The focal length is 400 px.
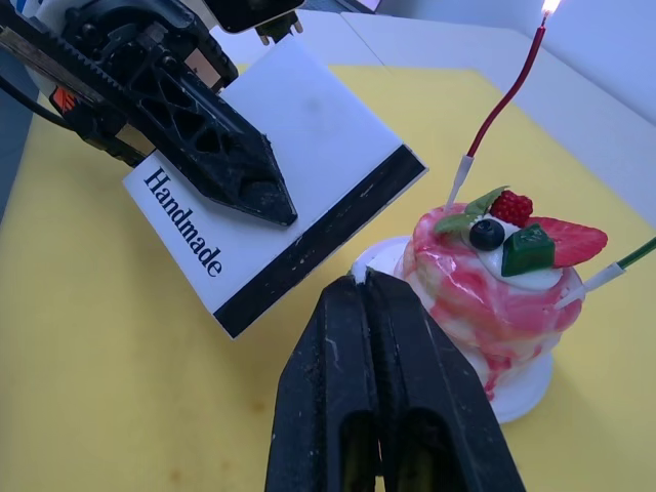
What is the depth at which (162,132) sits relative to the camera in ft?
0.438

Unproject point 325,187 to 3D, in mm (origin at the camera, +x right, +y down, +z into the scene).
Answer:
(-1, -18, 131)

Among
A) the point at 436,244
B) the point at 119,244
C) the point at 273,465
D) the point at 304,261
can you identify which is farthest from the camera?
the point at 119,244

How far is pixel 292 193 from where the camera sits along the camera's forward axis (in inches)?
5.21

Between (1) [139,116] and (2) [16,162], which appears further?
(2) [16,162]

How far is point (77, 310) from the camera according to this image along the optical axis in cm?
19.8

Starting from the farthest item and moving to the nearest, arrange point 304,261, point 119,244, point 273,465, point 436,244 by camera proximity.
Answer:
point 119,244 → point 436,244 → point 304,261 → point 273,465

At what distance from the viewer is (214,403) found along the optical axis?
180mm

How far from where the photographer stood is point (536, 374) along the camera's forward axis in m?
0.214

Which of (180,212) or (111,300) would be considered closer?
(180,212)

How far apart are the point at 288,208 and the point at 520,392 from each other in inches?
6.35

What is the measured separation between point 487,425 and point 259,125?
116 millimetres

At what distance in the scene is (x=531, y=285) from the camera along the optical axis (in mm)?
171

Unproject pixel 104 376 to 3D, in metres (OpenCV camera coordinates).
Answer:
(-0.102, 0.060, 0.178)

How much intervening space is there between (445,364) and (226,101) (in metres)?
0.120

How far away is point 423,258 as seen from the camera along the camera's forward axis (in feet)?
0.614

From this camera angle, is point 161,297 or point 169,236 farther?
point 161,297

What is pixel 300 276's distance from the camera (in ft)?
0.421

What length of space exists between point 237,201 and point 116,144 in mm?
62

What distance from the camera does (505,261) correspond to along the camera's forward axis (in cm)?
17.1

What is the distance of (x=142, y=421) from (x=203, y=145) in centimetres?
12.2

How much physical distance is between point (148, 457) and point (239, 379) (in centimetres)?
4.8

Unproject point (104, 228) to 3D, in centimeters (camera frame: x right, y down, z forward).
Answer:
(-13.5, -0.9, 23.7)
